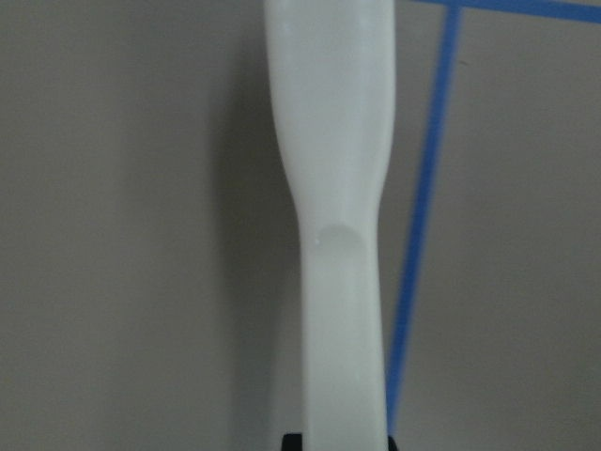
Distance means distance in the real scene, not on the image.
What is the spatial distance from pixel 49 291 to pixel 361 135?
237 millimetres

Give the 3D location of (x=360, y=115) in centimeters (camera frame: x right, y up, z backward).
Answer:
(1.7, 3.2, -12.9)

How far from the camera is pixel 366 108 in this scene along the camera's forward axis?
129 mm

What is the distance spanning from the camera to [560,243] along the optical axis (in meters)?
0.275

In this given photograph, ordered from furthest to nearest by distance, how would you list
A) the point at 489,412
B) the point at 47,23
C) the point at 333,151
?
the point at 489,412, the point at 47,23, the point at 333,151

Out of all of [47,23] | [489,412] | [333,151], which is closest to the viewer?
[333,151]

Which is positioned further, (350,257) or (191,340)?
(191,340)

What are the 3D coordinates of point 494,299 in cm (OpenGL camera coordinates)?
(12.3, -4.8, -27.7)

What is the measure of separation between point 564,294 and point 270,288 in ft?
0.617

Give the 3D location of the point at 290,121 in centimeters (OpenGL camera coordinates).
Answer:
(-0.3, 3.0, -12.7)

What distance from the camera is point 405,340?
278 mm

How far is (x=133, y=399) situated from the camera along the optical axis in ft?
0.911

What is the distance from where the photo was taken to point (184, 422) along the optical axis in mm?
279

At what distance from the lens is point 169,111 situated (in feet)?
0.869

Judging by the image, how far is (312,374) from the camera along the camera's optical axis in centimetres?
12.2

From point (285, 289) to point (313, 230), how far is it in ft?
0.491

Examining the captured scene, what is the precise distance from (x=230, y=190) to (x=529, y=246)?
19.1 centimetres

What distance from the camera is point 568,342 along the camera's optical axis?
0.919 ft

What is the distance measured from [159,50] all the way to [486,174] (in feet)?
0.705

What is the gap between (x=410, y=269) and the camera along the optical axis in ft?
0.901

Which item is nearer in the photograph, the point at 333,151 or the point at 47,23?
the point at 333,151

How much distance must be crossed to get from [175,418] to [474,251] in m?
0.219

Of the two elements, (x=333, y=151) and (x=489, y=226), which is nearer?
(x=333, y=151)
